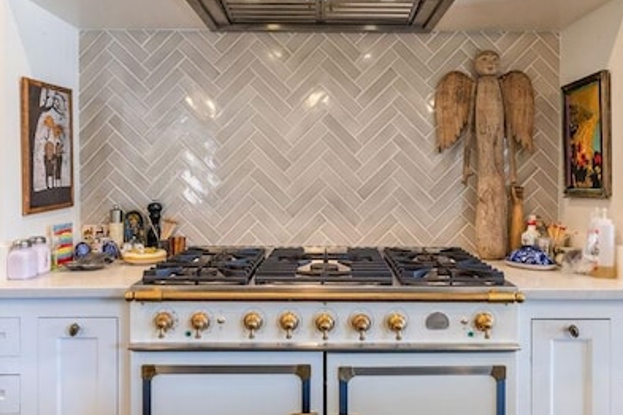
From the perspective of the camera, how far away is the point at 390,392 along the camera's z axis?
176 cm

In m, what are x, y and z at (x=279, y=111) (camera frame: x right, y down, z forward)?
(-0.14, -0.44, 2.48)

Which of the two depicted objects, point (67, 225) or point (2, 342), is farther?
point (67, 225)

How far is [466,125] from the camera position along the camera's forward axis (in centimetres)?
244

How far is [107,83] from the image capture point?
250 centimetres

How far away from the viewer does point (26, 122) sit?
2.07m

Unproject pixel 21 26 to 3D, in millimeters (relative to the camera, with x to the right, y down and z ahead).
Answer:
(-1089, -685, 2060)

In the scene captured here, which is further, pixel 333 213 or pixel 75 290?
pixel 333 213

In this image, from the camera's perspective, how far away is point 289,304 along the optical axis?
1.76 meters

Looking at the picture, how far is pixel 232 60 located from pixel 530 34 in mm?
1368

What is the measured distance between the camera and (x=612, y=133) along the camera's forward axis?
1998 mm

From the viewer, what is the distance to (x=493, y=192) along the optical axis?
7.82 ft

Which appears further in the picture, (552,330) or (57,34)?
(57,34)

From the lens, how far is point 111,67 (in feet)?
8.20

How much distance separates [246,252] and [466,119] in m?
1.14

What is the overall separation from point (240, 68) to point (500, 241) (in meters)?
1.39

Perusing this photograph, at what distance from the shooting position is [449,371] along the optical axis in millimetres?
1748

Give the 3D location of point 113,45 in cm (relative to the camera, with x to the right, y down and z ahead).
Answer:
(-90, -74, 249)

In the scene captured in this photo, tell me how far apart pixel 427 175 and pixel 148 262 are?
127cm

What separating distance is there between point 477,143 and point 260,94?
3.30ft

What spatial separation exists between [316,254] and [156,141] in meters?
0.91
